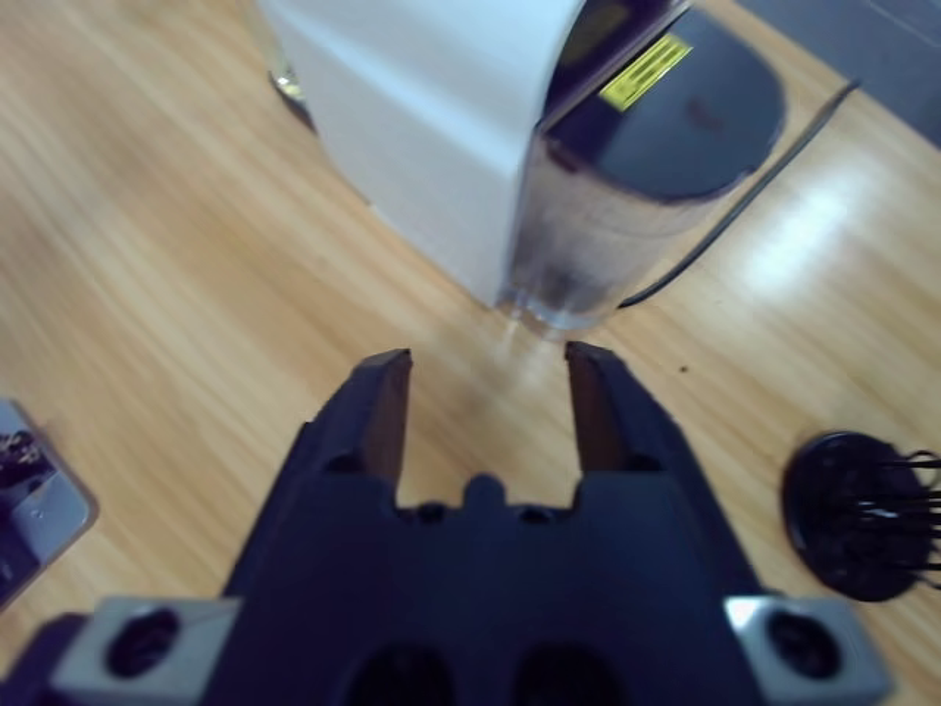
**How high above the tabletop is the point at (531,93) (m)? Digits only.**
0.177

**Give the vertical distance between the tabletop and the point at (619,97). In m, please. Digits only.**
0.167

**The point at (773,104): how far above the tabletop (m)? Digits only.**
0.168

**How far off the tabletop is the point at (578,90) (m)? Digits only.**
0.168

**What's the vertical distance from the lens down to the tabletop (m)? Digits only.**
0.296

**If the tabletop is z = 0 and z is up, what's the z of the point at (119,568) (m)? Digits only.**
0.000

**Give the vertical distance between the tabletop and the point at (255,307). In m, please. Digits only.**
0.000

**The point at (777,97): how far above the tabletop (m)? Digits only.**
0.168

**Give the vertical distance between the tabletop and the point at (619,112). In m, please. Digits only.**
0.167

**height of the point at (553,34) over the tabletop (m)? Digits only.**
0.195

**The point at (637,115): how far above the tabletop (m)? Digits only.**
0.167

